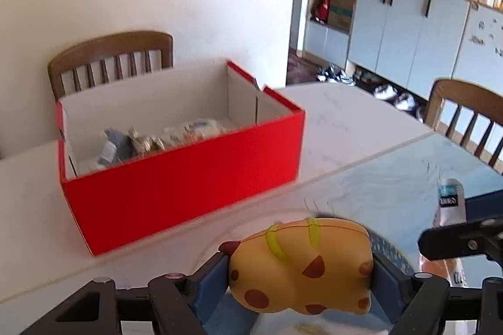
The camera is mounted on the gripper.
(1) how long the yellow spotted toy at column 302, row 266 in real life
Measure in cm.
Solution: I'd put the yellow spotted toy at column 302, row 266 at 6.1 cm.
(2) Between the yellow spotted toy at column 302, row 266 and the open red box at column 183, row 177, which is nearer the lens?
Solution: Should be the yellow spotted toy.
